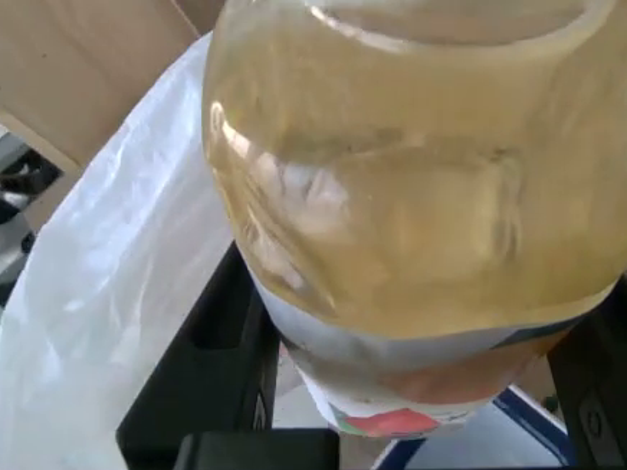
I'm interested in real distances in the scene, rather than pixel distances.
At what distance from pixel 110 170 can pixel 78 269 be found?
0.205ft

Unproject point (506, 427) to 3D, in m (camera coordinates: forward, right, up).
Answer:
(0.243, 0.104, -0.103)

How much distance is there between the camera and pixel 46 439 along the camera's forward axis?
1.001ft

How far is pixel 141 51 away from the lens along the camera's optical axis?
0.637 m

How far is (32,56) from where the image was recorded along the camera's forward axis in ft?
1.938

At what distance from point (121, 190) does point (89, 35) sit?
0.446m

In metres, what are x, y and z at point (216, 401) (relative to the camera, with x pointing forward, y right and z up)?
(0.076, -0.015, -0.026)

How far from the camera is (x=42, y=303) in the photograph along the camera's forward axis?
0.285 meters

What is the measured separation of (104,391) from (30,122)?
449 millimetres

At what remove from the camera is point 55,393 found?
12.20 inches

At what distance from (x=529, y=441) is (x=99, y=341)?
26.2 centimetres

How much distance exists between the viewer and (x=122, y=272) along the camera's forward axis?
0.284 m

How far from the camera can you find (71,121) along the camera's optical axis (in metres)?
0.652

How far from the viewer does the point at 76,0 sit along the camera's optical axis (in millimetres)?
575

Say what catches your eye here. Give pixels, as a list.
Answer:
- bottle [449,158]
